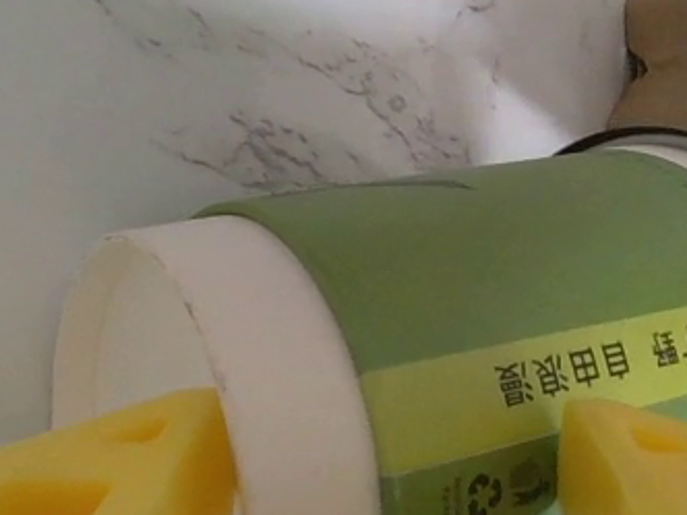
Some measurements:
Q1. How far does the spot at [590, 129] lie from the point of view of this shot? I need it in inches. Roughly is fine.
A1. 10

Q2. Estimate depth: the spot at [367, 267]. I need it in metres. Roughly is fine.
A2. 0.09

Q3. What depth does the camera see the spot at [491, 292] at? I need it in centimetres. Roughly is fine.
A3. 10

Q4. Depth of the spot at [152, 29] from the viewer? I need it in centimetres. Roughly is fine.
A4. 13

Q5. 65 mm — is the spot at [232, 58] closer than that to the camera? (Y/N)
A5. N

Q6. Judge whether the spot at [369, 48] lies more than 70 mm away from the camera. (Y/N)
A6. Y

